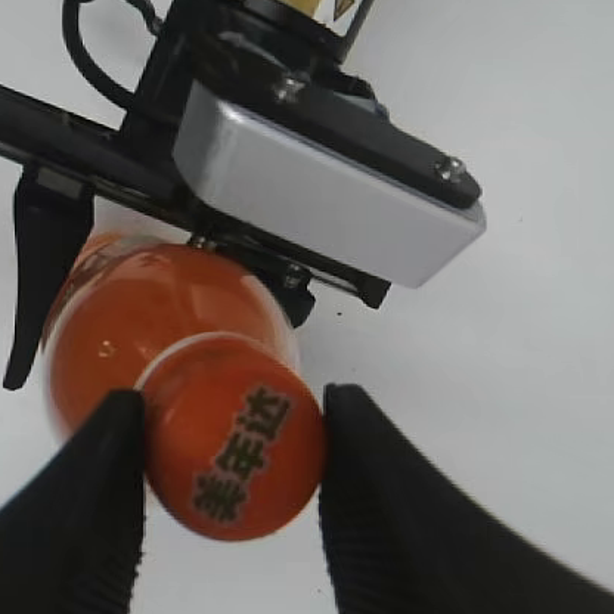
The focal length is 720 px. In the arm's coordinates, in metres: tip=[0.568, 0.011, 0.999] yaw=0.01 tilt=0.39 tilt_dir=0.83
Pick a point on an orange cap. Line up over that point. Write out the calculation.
Orange cap: at (236, 455)
Spot straight below the gripper: (235, 440)
Error right in the image: about -0.002 m
Error up in the image: about 0.001 m
Image right, in the arm's axes = (cos(yaw), sin(yaw)) = (cos(0.01), sin(0.01)) = (1.000, 0.010)
Image up, in the arm's axes = (-sin(yaw), cos(yaw)) = (-0.010, 1.000)
Move = error right * image right + error up * image up = -0.002 * (1.000, 0.010) + 0.001 * (-0.010, 1.000) = (-0.002, 0.001) m
Goal = tip + move = (0.568, 0.011) + (-0.002, 0.001) = (0.566, 0.012) m
Distance to move = sqrt((-0.002)^2 + 0.001^2) = 0.002 m
Lined up before moving (within 0.02 m)? 0.002 < 0.02, so yes
